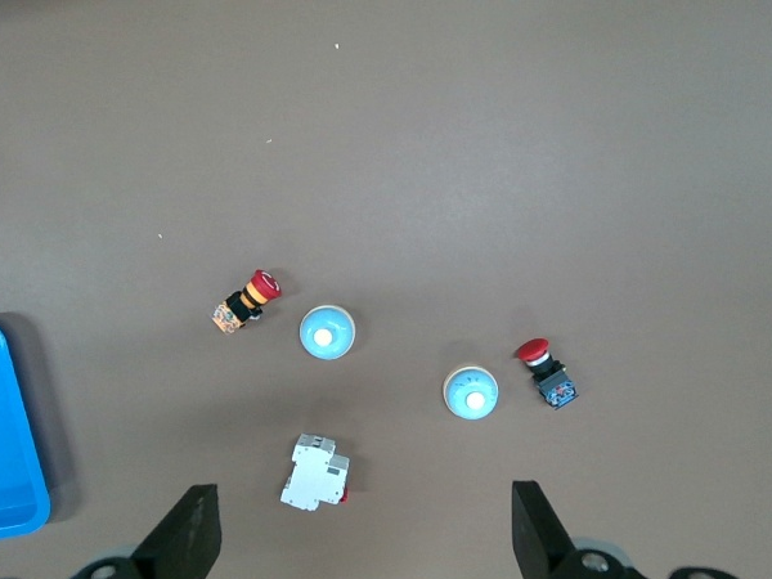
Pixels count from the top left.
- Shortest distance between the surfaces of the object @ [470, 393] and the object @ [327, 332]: 5 inches
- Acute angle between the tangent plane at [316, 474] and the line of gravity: 86°
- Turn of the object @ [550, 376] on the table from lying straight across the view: 60°
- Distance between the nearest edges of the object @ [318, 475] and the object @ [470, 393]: 5 inches
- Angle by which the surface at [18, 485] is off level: 1°
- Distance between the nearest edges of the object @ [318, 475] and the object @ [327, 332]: 4 inches
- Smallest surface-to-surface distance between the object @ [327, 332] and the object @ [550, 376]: 7 inches
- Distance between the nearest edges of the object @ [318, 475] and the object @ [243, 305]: 6 inches
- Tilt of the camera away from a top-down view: 5°
